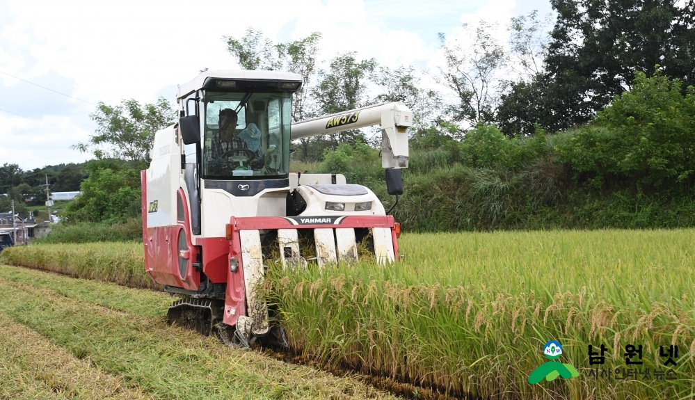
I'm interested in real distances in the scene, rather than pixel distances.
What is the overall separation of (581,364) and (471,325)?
0.85m

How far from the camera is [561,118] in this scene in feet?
87.9

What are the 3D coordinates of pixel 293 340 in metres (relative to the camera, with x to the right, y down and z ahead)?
(-0.50, 1.31, 6.37)

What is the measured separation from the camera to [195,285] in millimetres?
7371

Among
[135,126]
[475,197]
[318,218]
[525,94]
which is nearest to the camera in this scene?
[318,218]

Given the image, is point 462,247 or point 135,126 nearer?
point 462,247

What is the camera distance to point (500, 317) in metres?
4.34

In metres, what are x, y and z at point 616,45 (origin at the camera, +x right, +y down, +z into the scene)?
(9.78, -5.61, 24.80)

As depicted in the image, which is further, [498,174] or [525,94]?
[525,94]

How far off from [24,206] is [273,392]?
75.5 m

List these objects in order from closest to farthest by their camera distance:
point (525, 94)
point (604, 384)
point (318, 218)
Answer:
point (604, 384) < point (318, 218) < point (525, 94)

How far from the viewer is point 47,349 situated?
21.5ft

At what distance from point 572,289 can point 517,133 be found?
22.7 m

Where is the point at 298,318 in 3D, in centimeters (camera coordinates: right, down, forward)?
(-45, 109, 627)

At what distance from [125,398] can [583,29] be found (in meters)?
25.0

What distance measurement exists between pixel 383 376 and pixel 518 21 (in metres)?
25.7

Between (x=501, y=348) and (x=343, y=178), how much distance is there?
4606mm

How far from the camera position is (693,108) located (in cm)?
1577

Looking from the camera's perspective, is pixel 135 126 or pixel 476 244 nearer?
pixel 476 244

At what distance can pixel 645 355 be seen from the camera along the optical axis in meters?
3.60

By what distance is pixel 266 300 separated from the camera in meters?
6.50

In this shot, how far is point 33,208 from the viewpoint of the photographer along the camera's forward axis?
75.4 m

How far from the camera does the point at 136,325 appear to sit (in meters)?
7.97
